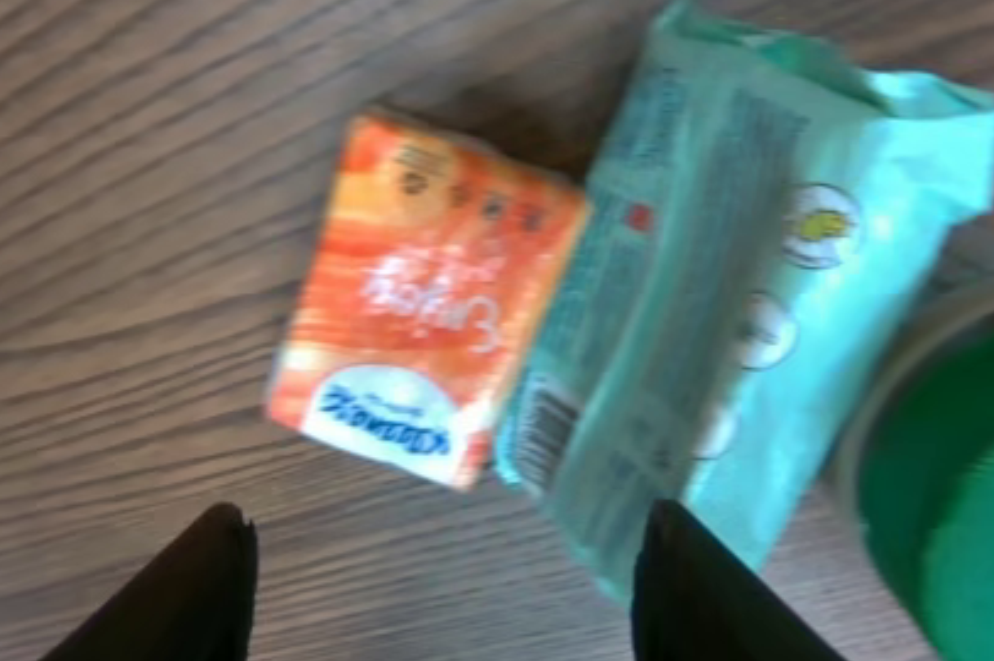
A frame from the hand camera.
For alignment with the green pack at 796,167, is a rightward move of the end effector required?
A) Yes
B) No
A
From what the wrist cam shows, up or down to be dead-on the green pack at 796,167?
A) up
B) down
A
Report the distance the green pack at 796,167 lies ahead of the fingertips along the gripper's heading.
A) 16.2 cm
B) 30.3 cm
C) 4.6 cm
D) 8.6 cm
C
